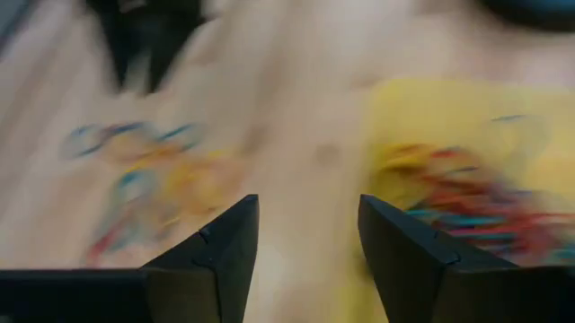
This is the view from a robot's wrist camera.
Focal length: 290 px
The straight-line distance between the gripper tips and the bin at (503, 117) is 22.4 cm.
